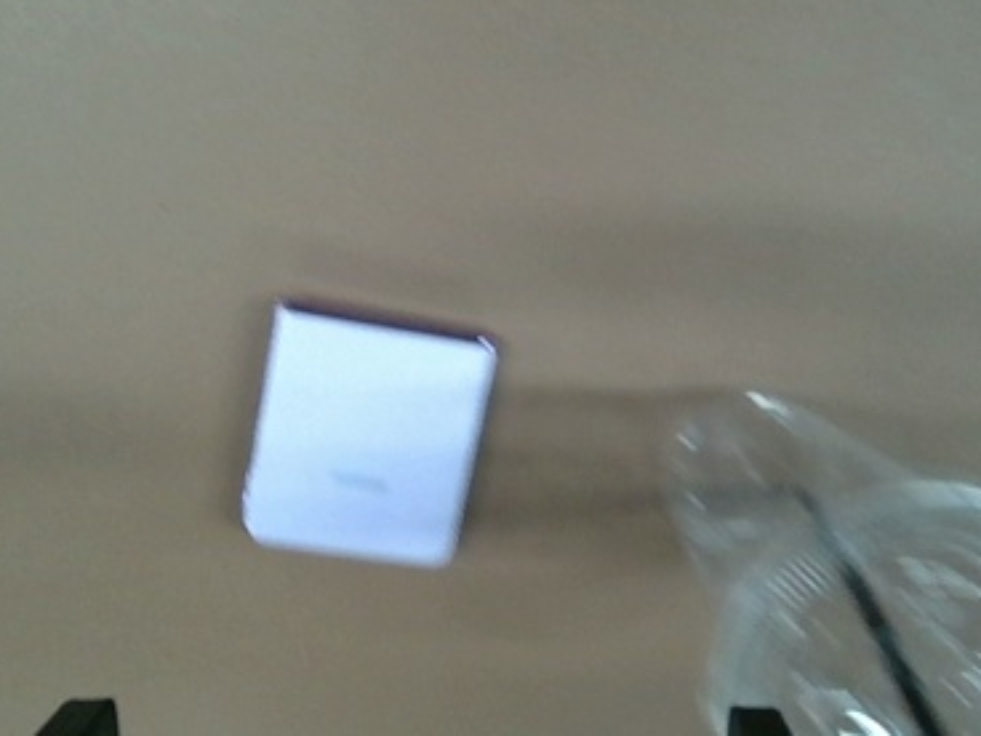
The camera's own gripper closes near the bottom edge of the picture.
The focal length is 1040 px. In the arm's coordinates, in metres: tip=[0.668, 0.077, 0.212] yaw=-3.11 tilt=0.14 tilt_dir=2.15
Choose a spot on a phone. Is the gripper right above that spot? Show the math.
Phone: pixel (369, 438)
Going straight down, the gripper lands at: (424, 390)
Offset right in the picture ≈ -0.020 m
Offset up in the picture ≈ -0.016 m
Picture right, in the arm's axes = (cos(yaw), sin(yaw)) = (cos(-3.11), sin(-3.11)) = (-1.000, -0.032)
Picture up, in the arm's axes = (-sin(yaw), cos(yaw)) = (0.032, -1.000)
Move = offset right × picture right + offset up × picture up = -0.020 × (-1.000, -0.032) + (-0.016) × (0.032, -1.000) = (0.019, 0.017) m
New position = tip + move = (0.668, 0.077) + (0.019, 0.017) = (0.687, 0.094) m
Distance to move = √(0.019² + 0.017²) = 0.025 m
Lined up (within 0.02 m)? 0.025 ≥ 0.02, so no
